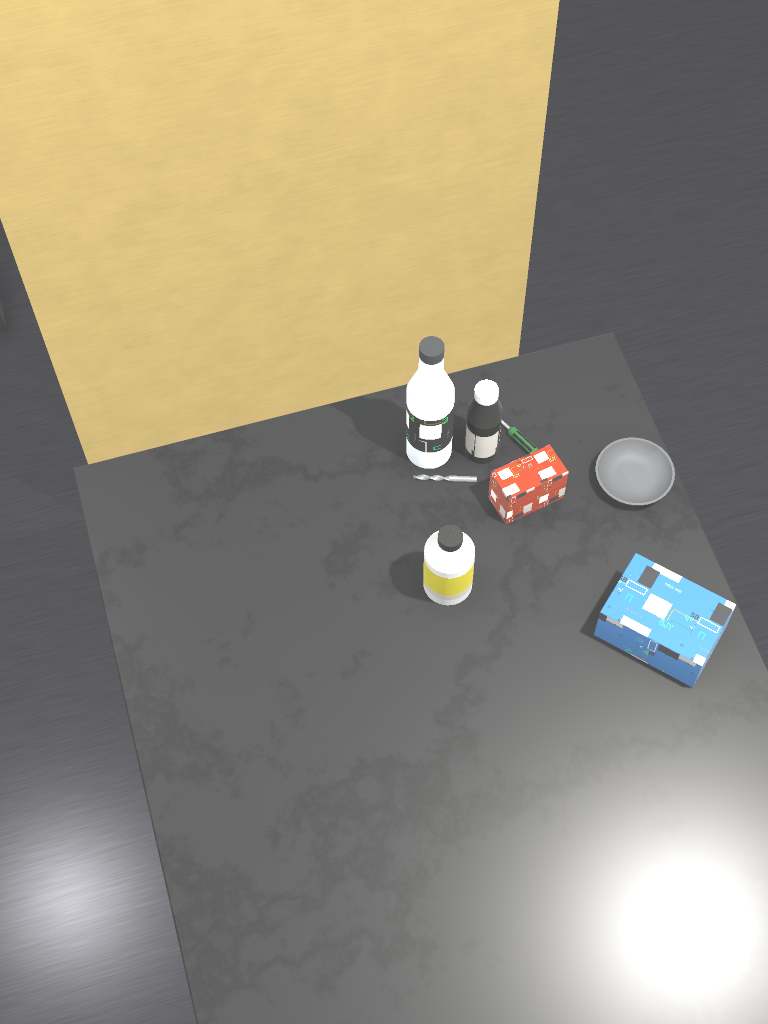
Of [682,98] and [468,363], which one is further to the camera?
[682,98]

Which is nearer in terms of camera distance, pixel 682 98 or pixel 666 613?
pixel 666 613

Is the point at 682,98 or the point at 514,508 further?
the point at 682,98

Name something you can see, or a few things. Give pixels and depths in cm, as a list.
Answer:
- screwdriver (520,439): 194.5 cm
- bowl (635,471): 193.0 cm

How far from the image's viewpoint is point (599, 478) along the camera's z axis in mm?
1902

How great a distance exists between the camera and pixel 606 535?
1.888 m

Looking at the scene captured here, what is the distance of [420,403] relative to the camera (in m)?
1.816

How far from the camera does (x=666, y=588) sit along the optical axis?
5.830 ft

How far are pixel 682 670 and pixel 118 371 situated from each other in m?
1.051

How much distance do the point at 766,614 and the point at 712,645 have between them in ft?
3.138

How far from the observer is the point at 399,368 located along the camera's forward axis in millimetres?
2563

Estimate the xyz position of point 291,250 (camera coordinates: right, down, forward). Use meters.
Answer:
(-0.138, -0.391, 2.213)

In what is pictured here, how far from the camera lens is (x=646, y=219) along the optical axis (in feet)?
10.164

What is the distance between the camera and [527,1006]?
160.5 cm

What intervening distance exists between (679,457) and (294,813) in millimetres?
1360

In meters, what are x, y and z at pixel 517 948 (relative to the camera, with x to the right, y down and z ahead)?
(0.147, 0.482, 1.636)

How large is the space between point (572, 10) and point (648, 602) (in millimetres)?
2069

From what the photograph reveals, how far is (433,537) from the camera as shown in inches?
70.05
